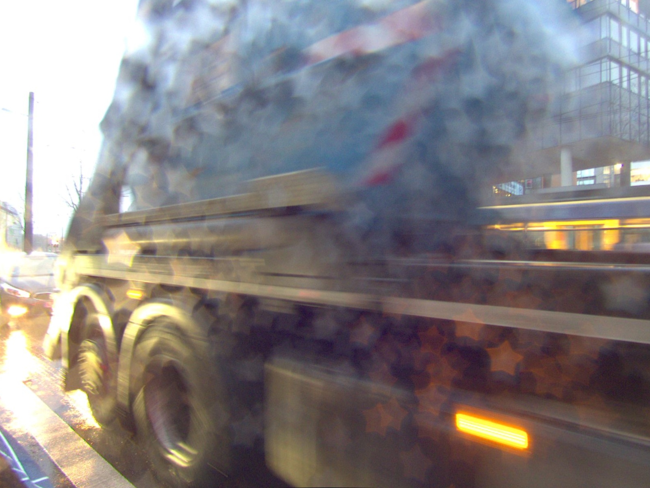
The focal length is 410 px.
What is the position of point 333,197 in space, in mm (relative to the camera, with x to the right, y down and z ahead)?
(49, -251, 2261)

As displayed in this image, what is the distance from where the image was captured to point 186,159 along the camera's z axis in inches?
115

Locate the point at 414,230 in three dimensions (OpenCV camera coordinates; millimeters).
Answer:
(657, -98, 2967)

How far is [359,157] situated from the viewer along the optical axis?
7.10 ft

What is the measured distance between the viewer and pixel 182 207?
2528 millimetres

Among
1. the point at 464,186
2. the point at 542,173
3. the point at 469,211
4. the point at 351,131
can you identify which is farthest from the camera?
the point at 469,211

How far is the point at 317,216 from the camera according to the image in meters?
2.09

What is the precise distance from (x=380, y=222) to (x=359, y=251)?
14.1 inches

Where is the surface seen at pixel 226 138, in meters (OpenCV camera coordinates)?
(-0.63, -0.66, 2.60)

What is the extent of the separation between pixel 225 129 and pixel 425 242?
61.0 inches

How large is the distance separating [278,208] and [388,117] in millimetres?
729

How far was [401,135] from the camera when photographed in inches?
83.1

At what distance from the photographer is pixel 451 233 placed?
11.4ft

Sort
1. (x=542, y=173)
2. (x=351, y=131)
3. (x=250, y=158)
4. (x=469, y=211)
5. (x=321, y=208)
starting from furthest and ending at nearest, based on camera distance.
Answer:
(x=469, y=211) → (x=250, y=158) → (x=321, y=208) → (x=351, y=131) → (x=542, y=173)

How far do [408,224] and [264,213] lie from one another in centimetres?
123

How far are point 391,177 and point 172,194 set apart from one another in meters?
1.79

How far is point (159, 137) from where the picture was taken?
3167 millimetres

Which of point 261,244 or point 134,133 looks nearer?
point 261,244

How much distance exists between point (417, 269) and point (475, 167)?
946 millimetres

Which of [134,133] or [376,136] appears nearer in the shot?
[376,136]

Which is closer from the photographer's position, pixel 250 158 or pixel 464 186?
pixel 250 158

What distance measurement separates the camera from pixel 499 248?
175 centimetres

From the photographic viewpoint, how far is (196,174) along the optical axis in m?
2.85
